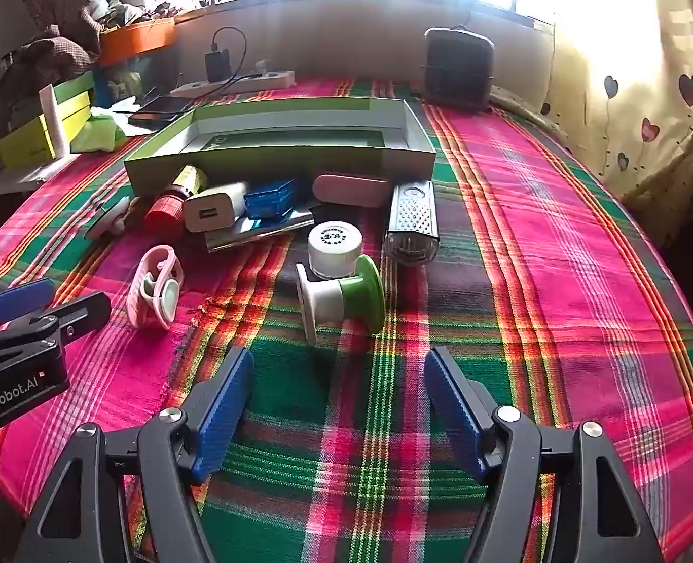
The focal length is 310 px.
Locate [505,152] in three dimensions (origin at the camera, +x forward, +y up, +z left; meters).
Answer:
(0.294, 0.142, -0.178)

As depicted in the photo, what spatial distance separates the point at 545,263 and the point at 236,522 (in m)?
0.21

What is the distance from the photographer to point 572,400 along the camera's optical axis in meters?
0.11

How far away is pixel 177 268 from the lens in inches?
5.77

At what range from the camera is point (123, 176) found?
0.823ft

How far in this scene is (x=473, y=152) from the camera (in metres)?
0.28

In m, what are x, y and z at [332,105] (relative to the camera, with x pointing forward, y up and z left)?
(0.290, 0.185, 0.014)

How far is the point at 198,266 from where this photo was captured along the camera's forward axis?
0.16m

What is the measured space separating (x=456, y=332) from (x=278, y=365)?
80 mm

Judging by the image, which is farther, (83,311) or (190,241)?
(190,241)

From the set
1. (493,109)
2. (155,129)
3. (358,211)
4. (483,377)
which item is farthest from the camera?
(493,109)

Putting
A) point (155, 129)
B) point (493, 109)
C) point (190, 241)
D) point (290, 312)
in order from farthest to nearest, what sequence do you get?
point (493, 109), point (155, 129), point (190, 241), point (290, 312)

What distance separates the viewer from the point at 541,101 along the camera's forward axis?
494mm

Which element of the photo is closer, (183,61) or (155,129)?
(155,129)

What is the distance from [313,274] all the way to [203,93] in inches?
21.33

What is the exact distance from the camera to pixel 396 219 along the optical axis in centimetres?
15.8

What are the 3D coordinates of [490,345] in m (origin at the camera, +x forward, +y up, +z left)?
(0.129, -0.029, -0.066)

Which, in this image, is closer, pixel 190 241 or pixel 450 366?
pixel 450 366

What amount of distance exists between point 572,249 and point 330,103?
0.872 ft

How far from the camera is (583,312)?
5.58 inches

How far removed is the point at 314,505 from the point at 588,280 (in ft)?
0.65

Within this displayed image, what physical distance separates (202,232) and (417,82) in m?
0.60

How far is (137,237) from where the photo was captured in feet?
0.58
